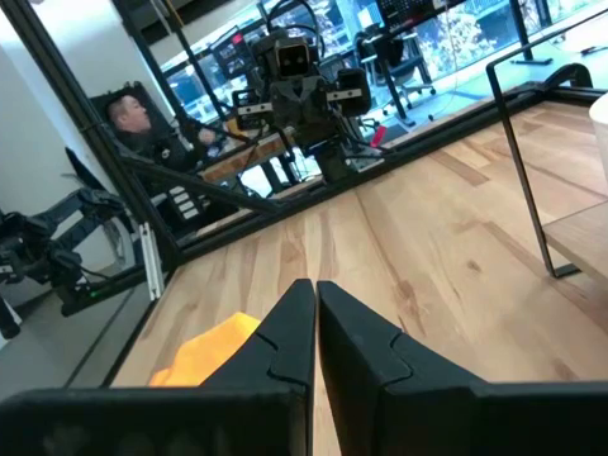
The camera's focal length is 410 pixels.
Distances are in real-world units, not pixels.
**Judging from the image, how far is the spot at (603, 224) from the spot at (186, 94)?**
Looks like 4796 mm.

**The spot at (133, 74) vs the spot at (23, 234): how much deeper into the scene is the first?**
3618 mm more distance.

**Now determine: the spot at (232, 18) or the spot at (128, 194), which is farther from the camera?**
That would be the spot at (232, 18).

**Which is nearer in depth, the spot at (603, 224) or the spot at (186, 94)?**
the spot at (603, 224)

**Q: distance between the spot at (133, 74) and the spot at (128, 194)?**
It's about 4249 mm.

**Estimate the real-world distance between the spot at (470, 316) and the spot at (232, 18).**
Somewhere around 5022 mm.

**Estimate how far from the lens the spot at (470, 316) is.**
The spot at (470, 316) sits about 346 mm away.

